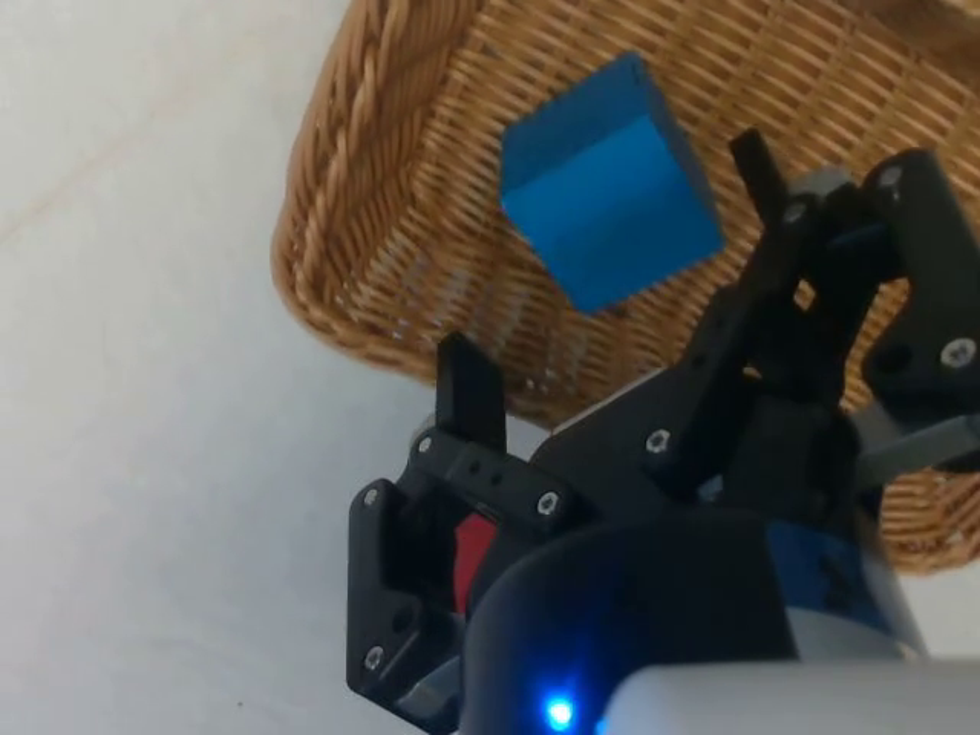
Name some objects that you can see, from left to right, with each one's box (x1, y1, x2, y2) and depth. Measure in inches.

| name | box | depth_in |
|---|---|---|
| brown wicker basket | [273, 0, 980, 573] | 12.9 |
| blue cube | [501, 54, 723, 312] | 10.4 |

